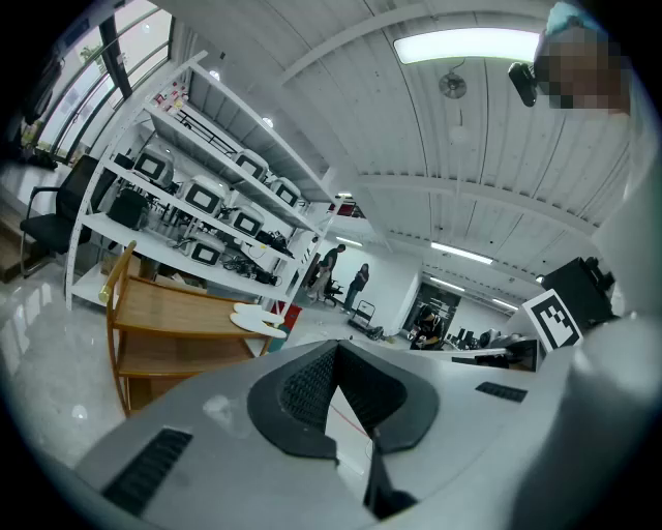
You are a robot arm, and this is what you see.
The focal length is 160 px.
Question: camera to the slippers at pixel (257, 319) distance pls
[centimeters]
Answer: 69.8 centimeters

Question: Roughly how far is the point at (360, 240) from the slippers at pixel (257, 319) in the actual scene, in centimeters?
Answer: 523.2 centimeters

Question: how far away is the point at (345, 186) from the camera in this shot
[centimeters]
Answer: 248.5 centimeters

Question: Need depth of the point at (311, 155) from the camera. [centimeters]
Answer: 231.1 centimeters

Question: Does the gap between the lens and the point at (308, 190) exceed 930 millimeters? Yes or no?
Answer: Yes

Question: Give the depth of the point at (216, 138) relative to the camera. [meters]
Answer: 1.092 meters

